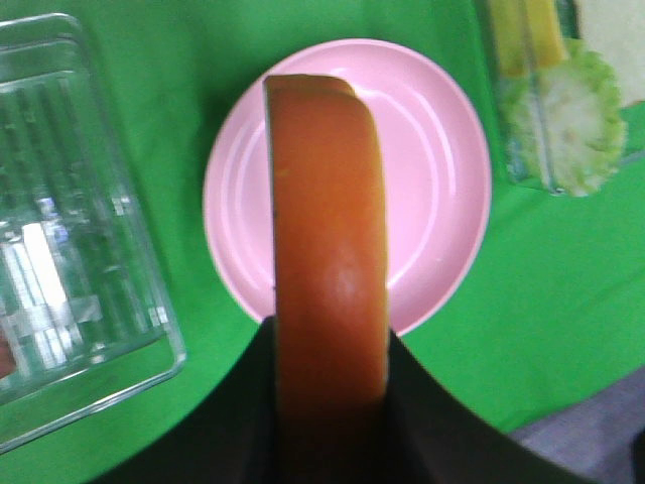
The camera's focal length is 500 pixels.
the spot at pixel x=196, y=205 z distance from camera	32.1 centimeters
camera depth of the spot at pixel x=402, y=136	36.5 centimeters
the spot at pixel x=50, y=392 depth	29.8 centimeters
